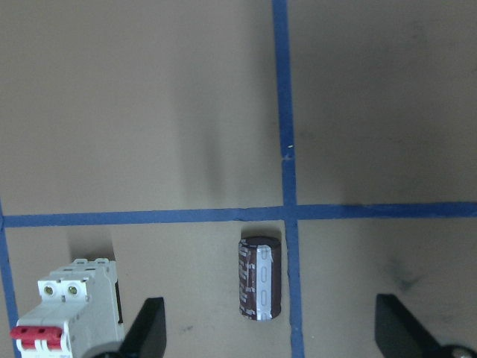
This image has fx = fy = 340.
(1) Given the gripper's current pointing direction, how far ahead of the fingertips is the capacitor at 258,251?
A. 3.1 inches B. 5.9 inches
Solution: A.
